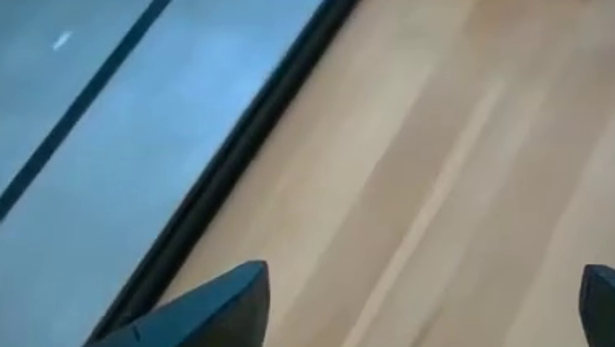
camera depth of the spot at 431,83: 16.3 in
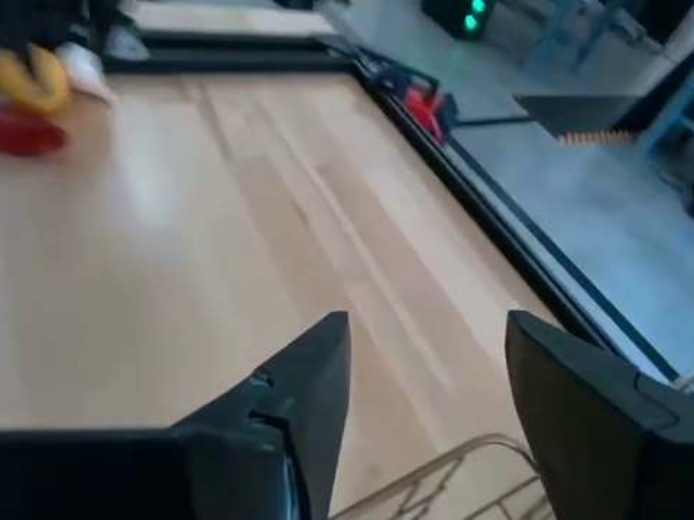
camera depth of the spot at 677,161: 111.5 in
